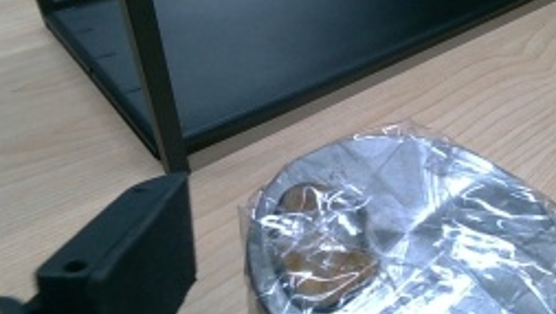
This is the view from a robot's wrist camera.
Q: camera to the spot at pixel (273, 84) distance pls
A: about 33.7 centimeters
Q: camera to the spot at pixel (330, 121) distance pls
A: about 32.1 centimeters
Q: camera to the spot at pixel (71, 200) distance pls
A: about 27.5 centimeters
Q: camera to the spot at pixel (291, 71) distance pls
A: about 34.9 centimeters
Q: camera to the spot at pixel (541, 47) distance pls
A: about 39.3 centimeters
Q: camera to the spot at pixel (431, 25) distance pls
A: about 39.7 centimeters
